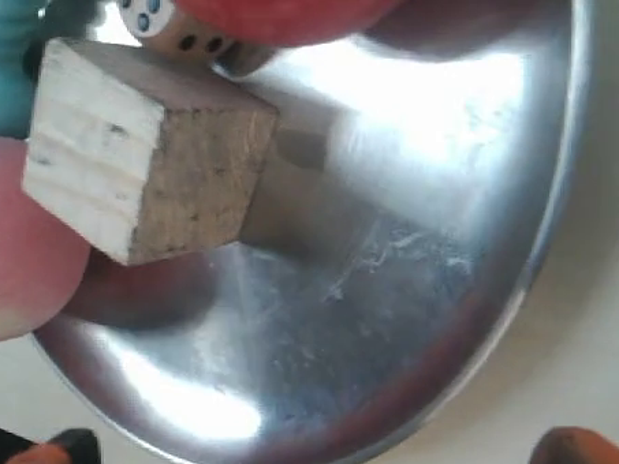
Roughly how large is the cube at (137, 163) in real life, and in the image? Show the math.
Actual span ≈ 6.4 cm
Edges: (108, 255), (170, 63)
Apparent span = √((170 - 108)² + (255 - 63)²) = 202 px
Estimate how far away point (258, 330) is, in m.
0.244
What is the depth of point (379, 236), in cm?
20.8
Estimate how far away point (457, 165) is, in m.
0.189
